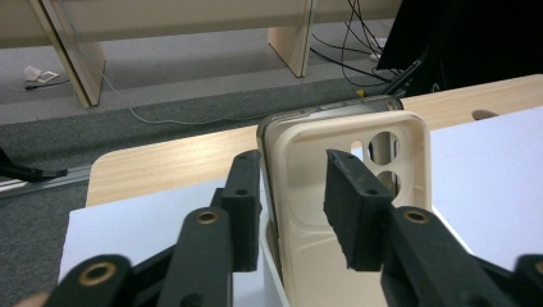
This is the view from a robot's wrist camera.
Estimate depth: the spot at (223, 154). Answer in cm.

~34.7 centimetres

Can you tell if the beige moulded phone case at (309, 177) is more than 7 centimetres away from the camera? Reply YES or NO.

YES

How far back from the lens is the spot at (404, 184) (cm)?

~14.9 centimetres

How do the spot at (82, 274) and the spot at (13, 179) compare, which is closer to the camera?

the spot at (82, 274)

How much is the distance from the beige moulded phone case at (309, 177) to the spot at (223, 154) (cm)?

~22.5 centimetres

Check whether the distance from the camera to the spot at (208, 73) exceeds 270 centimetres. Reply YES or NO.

NO

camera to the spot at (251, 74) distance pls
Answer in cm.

~180.1 centimetres

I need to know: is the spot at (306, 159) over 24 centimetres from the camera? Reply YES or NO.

NO

